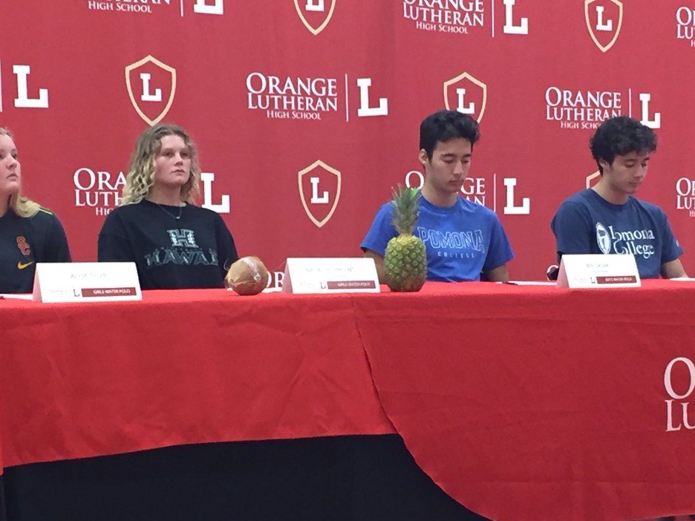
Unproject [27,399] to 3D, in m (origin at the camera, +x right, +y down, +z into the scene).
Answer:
(-0.61, 0.26, 2.08)

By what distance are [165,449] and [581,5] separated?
3.44m

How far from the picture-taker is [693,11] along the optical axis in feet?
17.0

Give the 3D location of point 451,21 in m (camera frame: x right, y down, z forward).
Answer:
(0.45, -1.03, 4.74)

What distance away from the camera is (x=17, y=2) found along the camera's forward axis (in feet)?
13.2

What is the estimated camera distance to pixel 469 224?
336 cm

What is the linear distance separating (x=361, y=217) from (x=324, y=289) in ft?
6.90

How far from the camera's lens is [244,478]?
7.71 ft

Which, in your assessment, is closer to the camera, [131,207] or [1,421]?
[1,421]

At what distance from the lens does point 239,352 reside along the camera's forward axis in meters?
2.29

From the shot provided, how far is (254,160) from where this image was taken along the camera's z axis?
14.4 ft

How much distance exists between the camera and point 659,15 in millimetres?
5132

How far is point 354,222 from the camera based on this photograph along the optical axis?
4558 mm

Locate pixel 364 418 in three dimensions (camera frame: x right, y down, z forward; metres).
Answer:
(0.04, 0.35, 2.41)

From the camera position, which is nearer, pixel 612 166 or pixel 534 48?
pixel 612 166

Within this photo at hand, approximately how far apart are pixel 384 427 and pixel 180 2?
7.97 feet

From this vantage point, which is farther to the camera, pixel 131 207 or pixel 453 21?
pixel 453 21

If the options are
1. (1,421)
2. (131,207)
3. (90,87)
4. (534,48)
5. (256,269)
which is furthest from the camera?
(534,48)

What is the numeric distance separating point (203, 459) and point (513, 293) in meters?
0.81

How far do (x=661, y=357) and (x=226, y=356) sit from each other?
3.73 ft

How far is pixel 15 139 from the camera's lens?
401 cm

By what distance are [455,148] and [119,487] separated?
1488mm

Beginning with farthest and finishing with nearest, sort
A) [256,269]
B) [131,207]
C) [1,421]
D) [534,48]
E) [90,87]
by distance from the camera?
[534,48] > [90,87] > [131,207] > [256,269] > [1,421]
